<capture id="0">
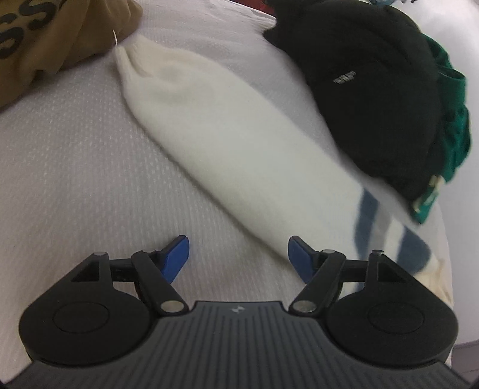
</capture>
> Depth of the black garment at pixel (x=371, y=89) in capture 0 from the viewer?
25.3 centimeters
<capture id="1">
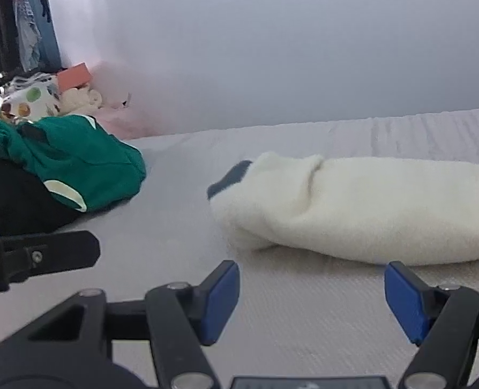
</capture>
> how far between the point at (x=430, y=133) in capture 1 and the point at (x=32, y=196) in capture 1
82.5 centimeters
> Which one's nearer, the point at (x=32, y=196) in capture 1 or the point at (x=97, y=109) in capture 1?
The point at (x=32, y=196) in capture 1
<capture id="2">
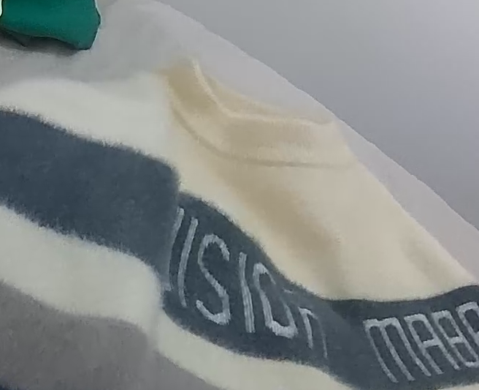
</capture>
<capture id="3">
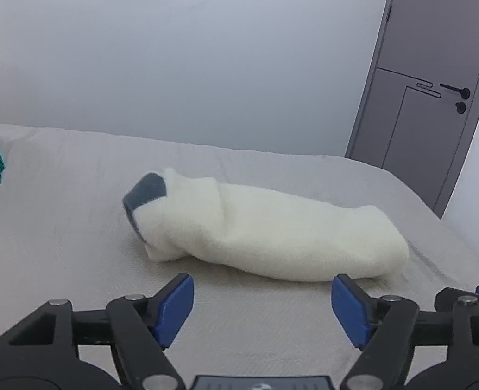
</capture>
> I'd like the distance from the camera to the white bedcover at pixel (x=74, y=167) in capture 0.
13.4 centimeters
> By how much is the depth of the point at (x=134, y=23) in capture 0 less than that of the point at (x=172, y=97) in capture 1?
195.3 centimeters
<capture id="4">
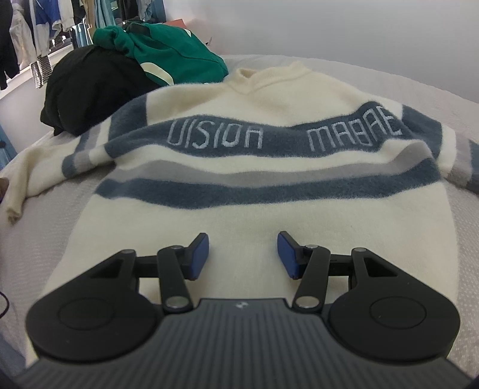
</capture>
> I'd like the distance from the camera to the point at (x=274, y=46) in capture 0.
33.6 centimeters
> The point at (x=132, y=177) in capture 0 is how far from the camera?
15.6 centimeters
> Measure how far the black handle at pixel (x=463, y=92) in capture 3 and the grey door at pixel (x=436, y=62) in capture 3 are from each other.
25.1 centimeters
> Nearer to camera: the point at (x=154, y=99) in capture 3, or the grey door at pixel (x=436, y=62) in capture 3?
The grey door at pixel (x=436, y=62) in capture 3
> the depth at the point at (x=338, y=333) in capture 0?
4.8 centimeters
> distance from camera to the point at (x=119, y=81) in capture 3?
167.5 centimeters
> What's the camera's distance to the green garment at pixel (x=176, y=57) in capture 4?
48.3 centimeters
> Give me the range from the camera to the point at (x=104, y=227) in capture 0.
13.4 centimeters
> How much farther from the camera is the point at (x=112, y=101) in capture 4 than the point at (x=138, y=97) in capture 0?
24.2 centimeters
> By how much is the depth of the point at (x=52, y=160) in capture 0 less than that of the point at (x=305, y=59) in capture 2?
170.4 centimeters
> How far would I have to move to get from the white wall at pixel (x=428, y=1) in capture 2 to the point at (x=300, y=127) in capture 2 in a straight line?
151.0 centimeters
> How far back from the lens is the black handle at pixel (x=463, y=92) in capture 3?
121.4 centimeters
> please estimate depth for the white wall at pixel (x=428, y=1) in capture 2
172.3 centimeters
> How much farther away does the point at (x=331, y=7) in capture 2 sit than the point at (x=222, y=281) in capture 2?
146.2 centimeters
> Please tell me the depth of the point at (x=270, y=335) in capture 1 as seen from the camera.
39.5 centimeters
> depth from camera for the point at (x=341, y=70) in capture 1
180.8 centimeters
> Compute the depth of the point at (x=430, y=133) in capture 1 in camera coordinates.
73.9 centimeters
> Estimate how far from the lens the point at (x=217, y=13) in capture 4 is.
145.3 centimeters
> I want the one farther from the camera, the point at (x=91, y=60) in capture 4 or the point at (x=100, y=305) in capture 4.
The point at (x=91, y=60) in capture 4
